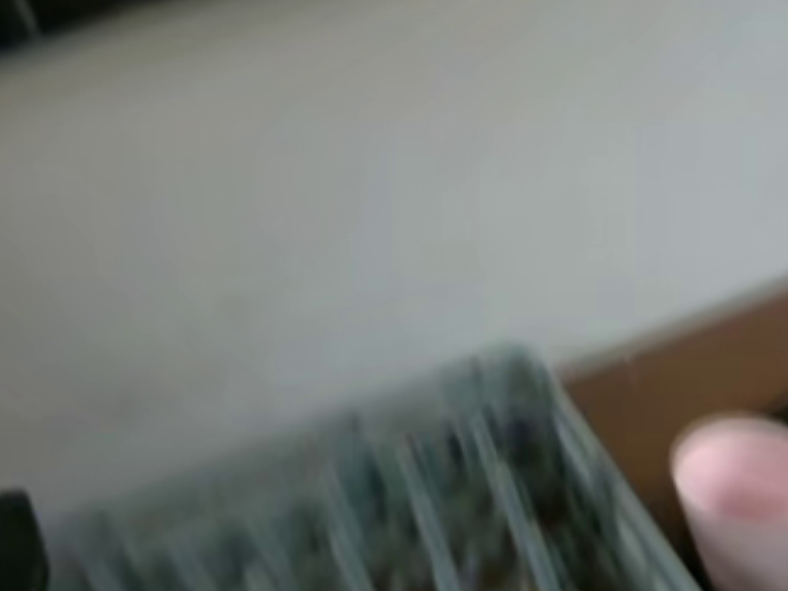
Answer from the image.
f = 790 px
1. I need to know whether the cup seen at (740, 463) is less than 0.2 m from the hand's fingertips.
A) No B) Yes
A
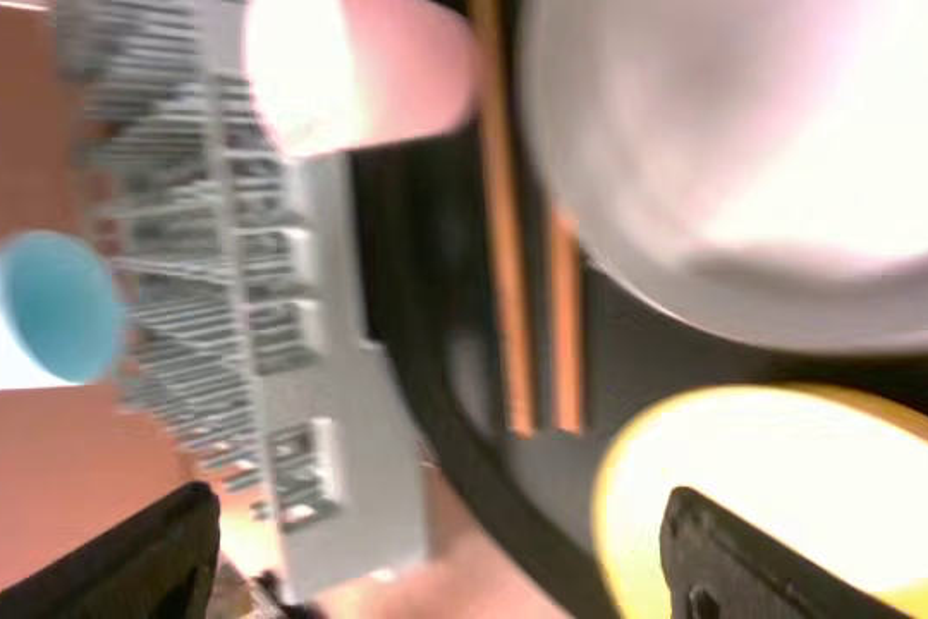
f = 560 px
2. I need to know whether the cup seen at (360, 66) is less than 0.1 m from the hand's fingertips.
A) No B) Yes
A
